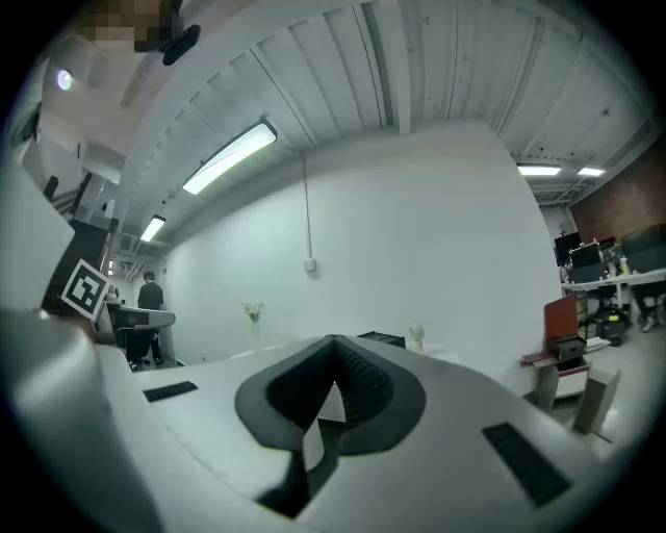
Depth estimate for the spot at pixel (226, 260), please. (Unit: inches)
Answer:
I'd say 66.6 in.
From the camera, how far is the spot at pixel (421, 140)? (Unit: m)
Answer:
I'd say 1.111 m.
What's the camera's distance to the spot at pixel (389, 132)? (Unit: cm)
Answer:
About 124.2 cm from the camera.
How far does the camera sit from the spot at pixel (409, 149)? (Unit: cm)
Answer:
That's 113.8 cm.
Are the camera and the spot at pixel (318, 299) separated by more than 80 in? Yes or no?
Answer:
No.
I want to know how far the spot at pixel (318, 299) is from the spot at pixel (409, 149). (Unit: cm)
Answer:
Roughly 150.1 cm in a straight line.
